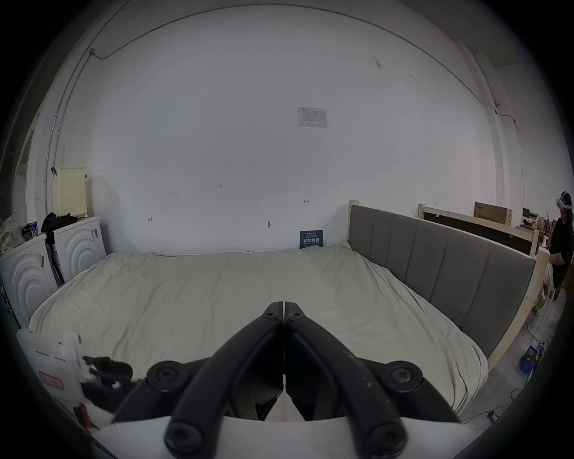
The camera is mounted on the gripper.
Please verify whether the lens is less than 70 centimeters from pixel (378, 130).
nope

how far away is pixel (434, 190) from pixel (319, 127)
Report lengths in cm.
roughly 135.9 centimeters

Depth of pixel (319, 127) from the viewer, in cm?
roughly 108.9 centimeters

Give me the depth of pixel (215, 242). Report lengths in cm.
roughly 118.0 centimeters

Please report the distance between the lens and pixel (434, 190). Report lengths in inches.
roughly 51.1 inches

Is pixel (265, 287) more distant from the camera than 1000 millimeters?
nope

